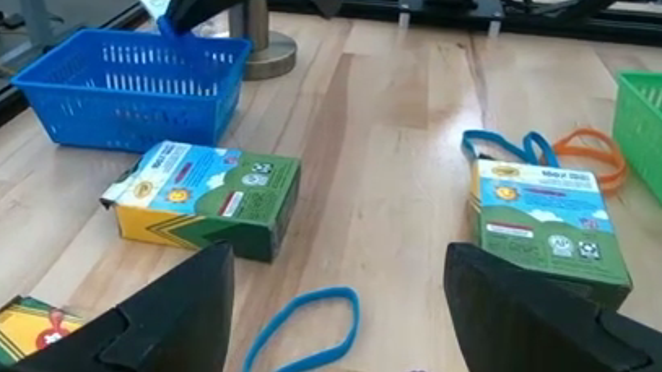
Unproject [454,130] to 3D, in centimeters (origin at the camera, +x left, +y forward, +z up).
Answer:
(-10.2, 44.4, 4.6)

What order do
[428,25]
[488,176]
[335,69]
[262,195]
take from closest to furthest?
[262,195]
[488,176]
[335,69]
[428,25]

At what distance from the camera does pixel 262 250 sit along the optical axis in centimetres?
29.8

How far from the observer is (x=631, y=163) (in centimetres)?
40.5

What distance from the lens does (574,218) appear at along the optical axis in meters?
0.31

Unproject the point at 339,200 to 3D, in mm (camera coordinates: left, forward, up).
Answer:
(-5, 357, -10)

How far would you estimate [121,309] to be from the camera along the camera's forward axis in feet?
0.24

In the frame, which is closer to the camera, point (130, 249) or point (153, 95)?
point (130, 249)

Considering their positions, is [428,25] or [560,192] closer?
[560,192]

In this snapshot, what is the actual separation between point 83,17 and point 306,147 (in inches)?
122.98

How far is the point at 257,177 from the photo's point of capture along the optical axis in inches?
12.80

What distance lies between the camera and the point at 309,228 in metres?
0.33

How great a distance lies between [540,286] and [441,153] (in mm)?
336

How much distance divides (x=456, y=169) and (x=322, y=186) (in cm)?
10.2

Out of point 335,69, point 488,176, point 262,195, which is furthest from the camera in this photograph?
point 335,69

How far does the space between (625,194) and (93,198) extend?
36.7cm

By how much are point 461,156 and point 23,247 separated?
30.9cm

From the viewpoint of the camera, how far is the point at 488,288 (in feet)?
0.29

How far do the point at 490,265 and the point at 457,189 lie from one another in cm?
28.9

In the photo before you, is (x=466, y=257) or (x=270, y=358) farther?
(x=270, y=358)

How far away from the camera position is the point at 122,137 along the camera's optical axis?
1.231 ft

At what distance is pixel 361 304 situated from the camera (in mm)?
283

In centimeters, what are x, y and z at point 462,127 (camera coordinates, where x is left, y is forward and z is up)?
(-11.0, 45.0, 4.9)
